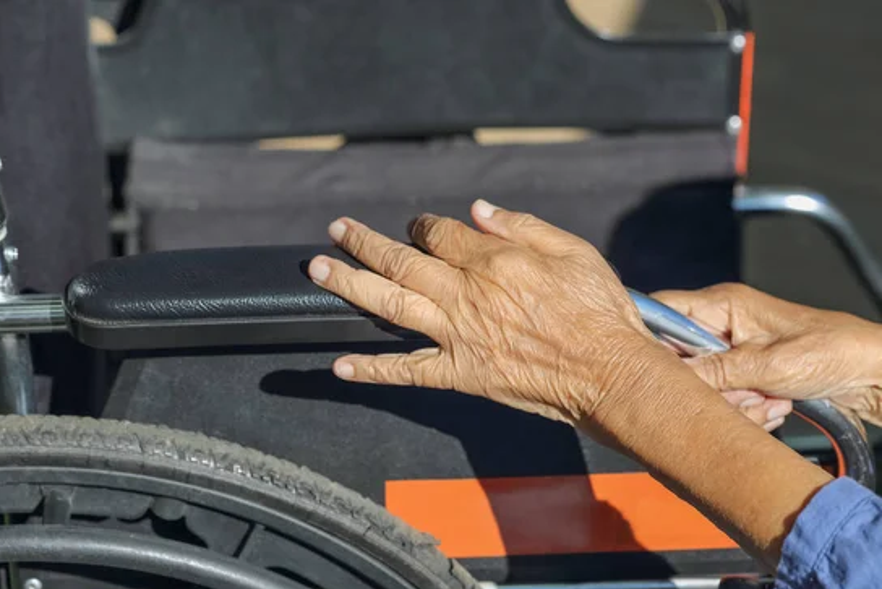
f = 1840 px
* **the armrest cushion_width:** 1.9 inches
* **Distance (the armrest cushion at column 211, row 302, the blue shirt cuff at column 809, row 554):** 12.9 inches
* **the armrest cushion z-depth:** 37.8 inches
